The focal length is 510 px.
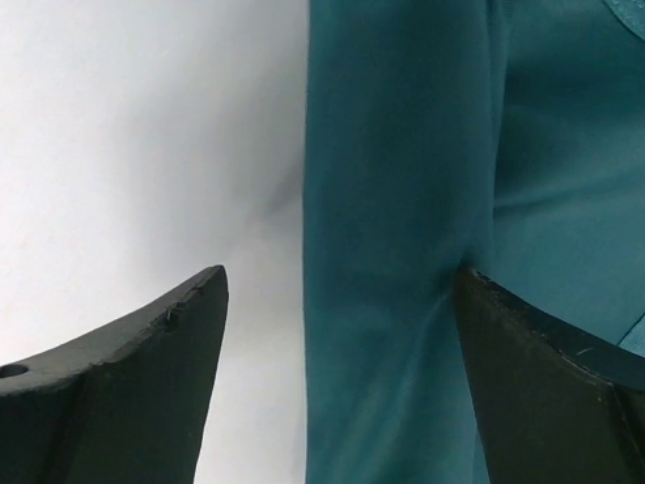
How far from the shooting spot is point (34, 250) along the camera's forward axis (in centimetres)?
18.1

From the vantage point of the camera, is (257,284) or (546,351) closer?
(546,351)

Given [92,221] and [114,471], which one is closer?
[114,471]

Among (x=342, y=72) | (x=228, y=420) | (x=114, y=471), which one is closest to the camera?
(x=114, y=471)

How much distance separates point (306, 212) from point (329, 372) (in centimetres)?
5.5

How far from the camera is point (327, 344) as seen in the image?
172mm

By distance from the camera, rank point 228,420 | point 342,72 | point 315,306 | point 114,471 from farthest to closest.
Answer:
point 228,420 > point 315,306 > point 342,72 > point 114,471

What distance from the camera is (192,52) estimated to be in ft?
0.538

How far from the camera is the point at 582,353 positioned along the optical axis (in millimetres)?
84

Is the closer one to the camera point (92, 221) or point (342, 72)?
point (342, 72)

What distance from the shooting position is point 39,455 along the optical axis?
6.3 cm

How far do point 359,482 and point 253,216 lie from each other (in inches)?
3.95

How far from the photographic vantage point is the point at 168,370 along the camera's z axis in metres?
0.104

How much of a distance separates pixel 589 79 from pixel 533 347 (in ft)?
0.378

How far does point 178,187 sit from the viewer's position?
17.9 cm

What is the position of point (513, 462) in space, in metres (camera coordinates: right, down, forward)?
(0.038, 0.043, 0.101)

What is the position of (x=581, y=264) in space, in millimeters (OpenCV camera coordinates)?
(98, 8, 191)

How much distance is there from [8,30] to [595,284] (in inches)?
8.67

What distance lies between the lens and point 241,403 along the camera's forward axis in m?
0.210

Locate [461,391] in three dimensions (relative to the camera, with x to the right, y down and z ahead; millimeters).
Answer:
(45, 48, 165)

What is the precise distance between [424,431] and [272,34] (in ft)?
0.455

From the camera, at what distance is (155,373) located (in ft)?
0.318

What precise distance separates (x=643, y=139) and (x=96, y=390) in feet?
0.575
